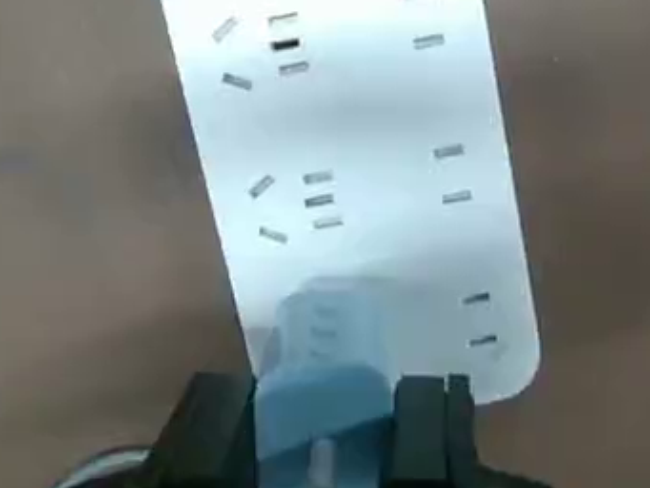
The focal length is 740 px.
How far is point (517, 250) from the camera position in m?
0.198

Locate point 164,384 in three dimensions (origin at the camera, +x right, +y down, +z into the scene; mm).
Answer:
(-50, 44, 241)

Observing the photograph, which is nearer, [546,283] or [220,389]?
[220,389]

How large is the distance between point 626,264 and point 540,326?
0.033 metres

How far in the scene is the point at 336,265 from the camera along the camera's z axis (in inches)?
7.94

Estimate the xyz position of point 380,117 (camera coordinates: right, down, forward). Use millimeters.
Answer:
(15, -33, 190)

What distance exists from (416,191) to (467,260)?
2.4 centimetres

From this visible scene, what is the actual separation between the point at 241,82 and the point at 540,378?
131 millimetres

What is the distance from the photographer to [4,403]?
9.67 inches

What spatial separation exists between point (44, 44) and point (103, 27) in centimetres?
1.8

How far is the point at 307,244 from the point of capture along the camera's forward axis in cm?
20.1

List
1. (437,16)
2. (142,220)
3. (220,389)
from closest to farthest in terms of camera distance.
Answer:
(220,389) < (437,16) < (142,220)

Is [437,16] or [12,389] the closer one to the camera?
[437,16]

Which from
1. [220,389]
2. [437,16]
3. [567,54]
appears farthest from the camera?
[567,54]

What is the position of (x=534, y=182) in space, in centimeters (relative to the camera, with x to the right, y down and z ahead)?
(6.3, -1.9, 21.6)

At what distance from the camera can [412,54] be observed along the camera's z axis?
7.31 inches

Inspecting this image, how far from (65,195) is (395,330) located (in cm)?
10.6

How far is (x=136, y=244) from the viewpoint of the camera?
22.8cm

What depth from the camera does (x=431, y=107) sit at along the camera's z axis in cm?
18.9

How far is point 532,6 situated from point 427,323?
0.309 feet

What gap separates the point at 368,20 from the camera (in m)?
0.184

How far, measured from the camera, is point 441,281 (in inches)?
7.91
